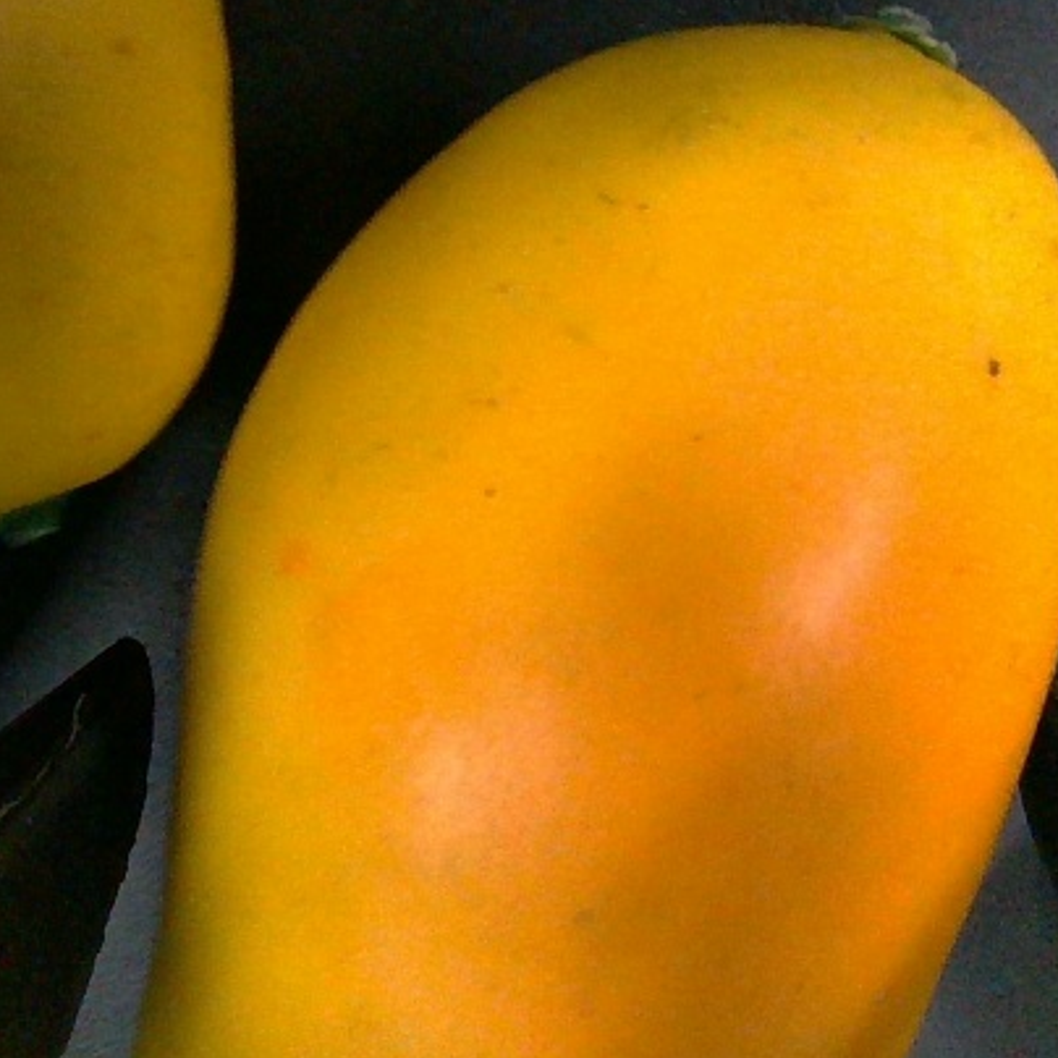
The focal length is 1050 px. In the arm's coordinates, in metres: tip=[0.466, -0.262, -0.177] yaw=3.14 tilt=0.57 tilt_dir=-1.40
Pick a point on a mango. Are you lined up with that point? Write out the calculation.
Mango: at (650, 572)
Spot straight below the gripper: (575, 685)
Offset right in the picture ~ 0.005 m
Offset up in the picture ~ 0.014 m
Picture right, in the arm's axes = (cos(yaw), sin(yaw)) = (cos(3.14), sin(3.14)) = (-1.000, 0.002)
Picture up, in the arm's axes = (-sin(yaw), cos(yaw)) = (-0.002, -1.000)
Move = offset right * picture right + offset up * picture up = 0.005 * (-1.000, 0.002) + 0.014 * (-0.002, -1.000) = (-0.005, -0.014) m
Goal = tip + move = (0.466, -0.262) + (-0.005, -0.014) = (0.461, -0.276) m
Length of the move = sqrt((-0.005)**2 + (-0.014)**2) = 0.015 m
Lined up (within 0.02 m)? 0.015 < 0.02, so yes
